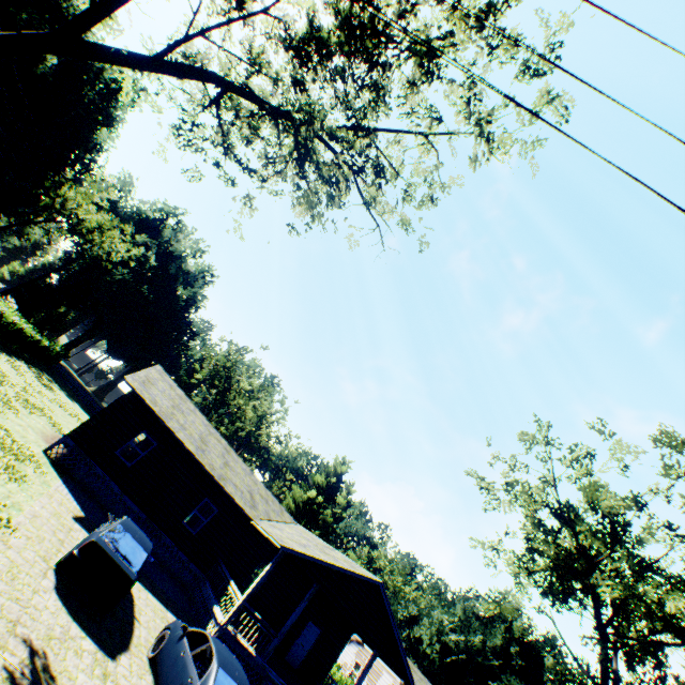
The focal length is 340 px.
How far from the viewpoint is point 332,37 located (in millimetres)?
9352

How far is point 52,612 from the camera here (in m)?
7.63

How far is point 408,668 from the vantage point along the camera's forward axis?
17203 millimetres

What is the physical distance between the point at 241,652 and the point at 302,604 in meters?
2.92

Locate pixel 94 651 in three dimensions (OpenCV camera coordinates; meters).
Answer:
(-5.66, 7.05, 7.82)

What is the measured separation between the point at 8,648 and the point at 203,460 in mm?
12571

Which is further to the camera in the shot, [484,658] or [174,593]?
[484,658]

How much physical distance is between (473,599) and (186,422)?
56308 mm

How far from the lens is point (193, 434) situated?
778 inches

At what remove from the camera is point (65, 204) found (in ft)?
146

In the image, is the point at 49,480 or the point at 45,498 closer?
the point at 45,498

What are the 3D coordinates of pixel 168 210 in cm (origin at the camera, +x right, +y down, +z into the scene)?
(-4050, -3078, 7975)

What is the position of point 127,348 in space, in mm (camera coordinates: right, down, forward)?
(-42058, 1154, 67125)

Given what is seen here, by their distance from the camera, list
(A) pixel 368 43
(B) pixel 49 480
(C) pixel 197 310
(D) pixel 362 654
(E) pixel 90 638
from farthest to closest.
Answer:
1. (C) pixel 197 310
2. (D) pixel 362 654
3. (B) pixel 49 480
4. (A) pixel 368 43
5. (E) pixel 90 638

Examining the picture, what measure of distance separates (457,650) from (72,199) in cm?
7718

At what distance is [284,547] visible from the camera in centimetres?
1512

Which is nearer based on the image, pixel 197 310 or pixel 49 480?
pixel 49 480

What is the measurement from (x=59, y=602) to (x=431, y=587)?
67.3 m

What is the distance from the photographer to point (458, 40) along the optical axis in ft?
39.7

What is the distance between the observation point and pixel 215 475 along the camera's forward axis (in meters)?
18.3

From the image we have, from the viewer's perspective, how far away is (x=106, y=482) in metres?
16.9

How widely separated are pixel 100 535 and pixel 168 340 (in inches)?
2434

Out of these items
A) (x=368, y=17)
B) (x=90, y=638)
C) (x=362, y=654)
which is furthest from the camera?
(x=362, y=654)
